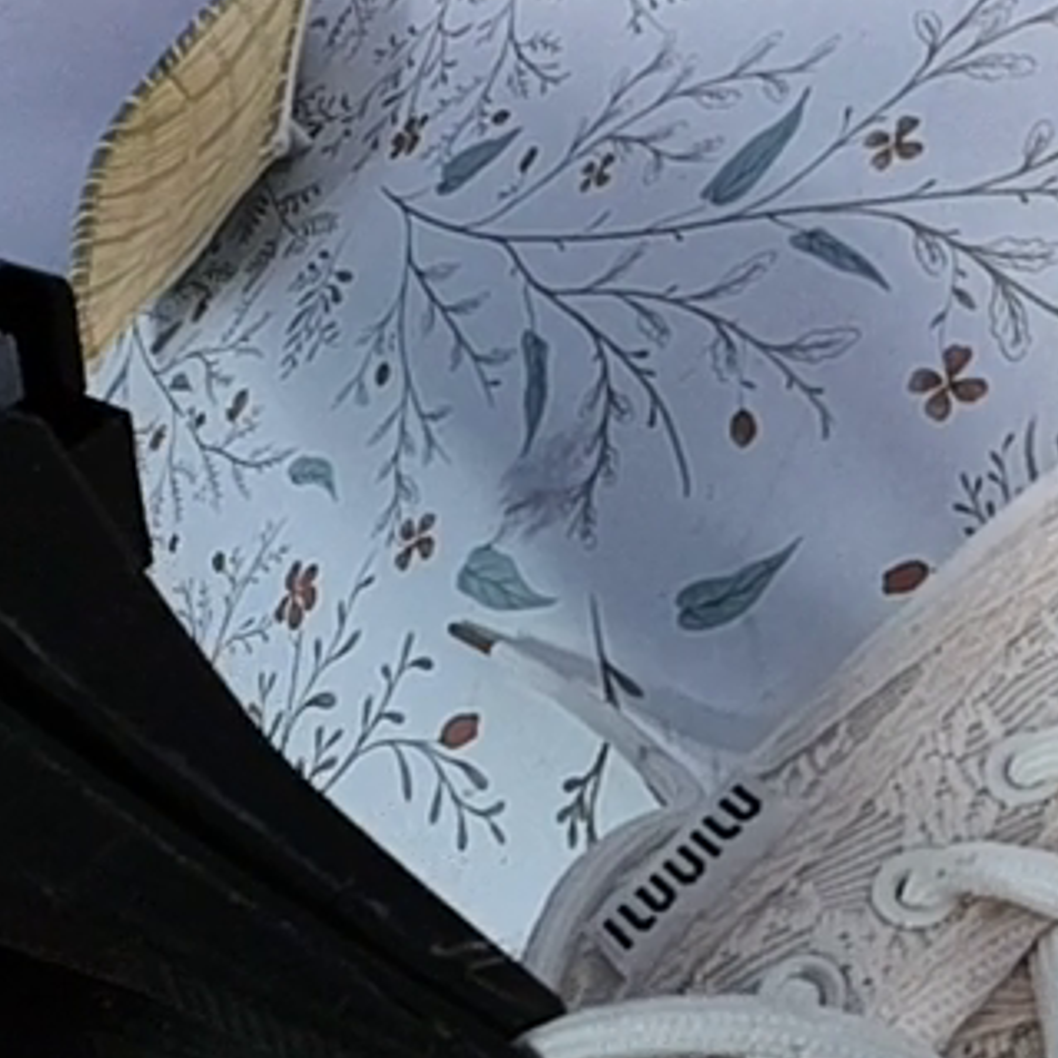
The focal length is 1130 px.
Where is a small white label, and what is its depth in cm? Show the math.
Pixel: (731, 834)
Edges: (608, 954), (765, 792)
Span in the image = sqrt((765 - 608)**2 + (954 - 792)**2) = 226 px
Actual span ~ 2.3 cm
Depth = focal length * actual span / span in the image = 1130 * 2.3 / 226 = 11.5 cm
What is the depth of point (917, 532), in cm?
18.2
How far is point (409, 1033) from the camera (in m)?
0.081
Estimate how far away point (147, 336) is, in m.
0.422
